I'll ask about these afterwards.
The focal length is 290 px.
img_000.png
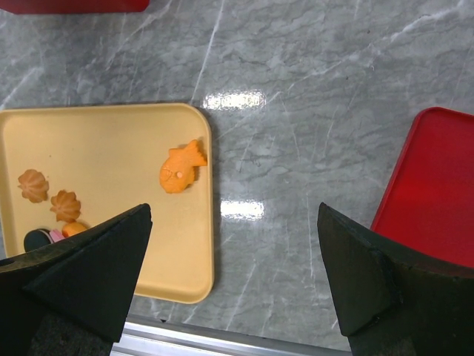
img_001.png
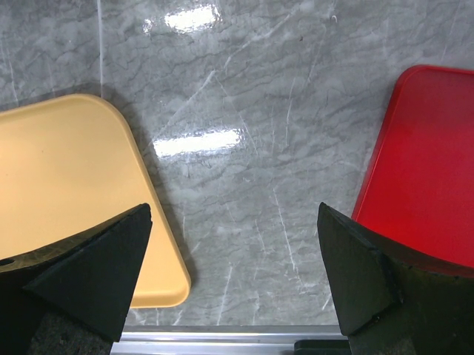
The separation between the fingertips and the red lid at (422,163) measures 15 centimeters.
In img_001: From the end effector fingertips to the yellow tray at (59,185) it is 20 centimeters.
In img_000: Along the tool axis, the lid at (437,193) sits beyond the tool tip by 7 centimeters.
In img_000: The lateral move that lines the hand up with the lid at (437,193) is 18 centimeters to the right.
